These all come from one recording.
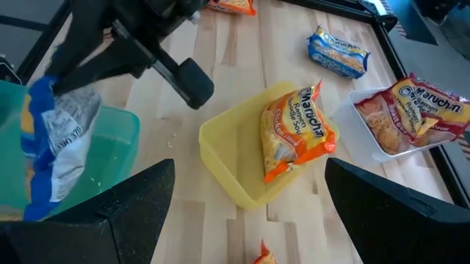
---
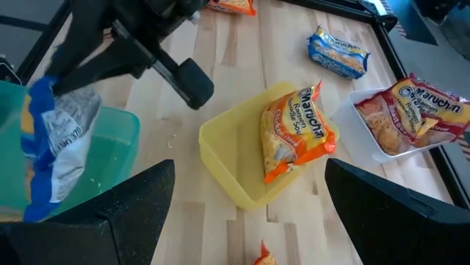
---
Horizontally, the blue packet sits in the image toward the left.
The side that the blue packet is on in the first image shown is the left.
